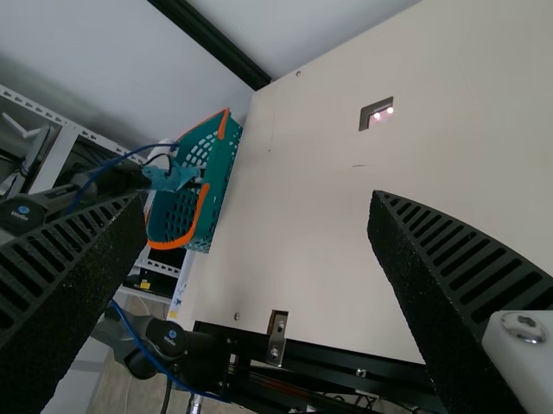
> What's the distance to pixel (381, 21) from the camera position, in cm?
~70.3 cm
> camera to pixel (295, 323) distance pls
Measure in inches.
~20.6 in
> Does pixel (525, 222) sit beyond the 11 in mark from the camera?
Yep
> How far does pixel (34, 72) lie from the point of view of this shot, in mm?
~1097 mm
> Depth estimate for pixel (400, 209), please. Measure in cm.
~10.4 cm
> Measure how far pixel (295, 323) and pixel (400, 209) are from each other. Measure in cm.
~45.6 cm
